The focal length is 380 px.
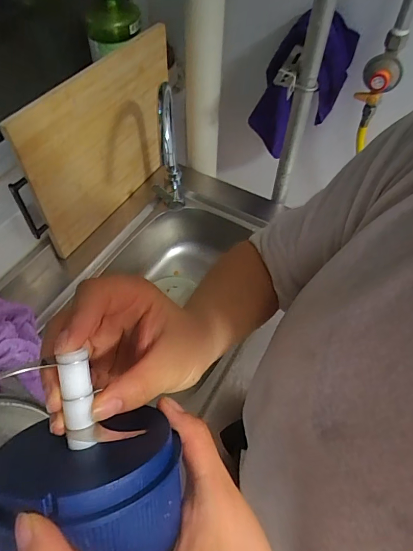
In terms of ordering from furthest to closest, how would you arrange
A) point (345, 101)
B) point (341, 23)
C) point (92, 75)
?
1. point (345, 101)
2. point (341, 23)
3. point (92, 75)

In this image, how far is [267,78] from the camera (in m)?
0.766

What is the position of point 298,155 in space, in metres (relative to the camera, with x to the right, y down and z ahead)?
(0.190, -0.249, 0.785)

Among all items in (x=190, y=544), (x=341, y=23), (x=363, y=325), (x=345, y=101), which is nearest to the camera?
(x=190, y=544)

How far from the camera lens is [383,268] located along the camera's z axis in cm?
24.1

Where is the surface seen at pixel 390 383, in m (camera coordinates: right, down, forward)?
(0.108, 0.063, 0.223)

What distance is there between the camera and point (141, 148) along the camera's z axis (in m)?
0.832

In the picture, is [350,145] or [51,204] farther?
[350,145]

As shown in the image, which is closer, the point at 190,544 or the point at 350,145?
the point at 190,544

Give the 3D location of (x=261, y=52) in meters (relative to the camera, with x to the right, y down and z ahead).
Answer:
(0.117, -0.479, 0.808)

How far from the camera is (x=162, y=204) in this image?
34.61 inches

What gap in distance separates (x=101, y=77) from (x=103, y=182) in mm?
208

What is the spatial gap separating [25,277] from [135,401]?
0.616m

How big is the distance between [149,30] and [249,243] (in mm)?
549

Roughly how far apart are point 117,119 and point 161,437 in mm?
665

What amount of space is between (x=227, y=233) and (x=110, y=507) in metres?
0.914

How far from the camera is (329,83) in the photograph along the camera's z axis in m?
0.727

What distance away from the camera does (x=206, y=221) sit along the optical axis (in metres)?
1.012

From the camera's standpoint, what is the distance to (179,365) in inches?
8.37

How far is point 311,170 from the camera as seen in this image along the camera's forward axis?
81.4cm

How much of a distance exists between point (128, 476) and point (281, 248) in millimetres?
263

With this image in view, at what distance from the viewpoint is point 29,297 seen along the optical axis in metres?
0.732
